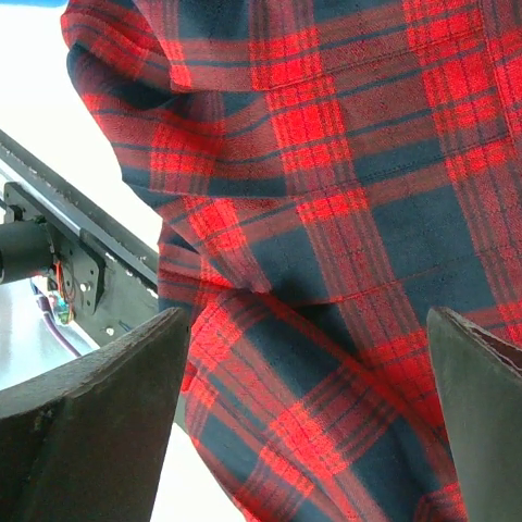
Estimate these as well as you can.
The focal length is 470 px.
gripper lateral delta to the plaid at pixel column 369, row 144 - right by 1.2 inches
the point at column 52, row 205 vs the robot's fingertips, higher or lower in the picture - higher
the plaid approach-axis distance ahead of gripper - 4.4 inches
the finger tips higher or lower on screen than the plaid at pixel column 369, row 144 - lower
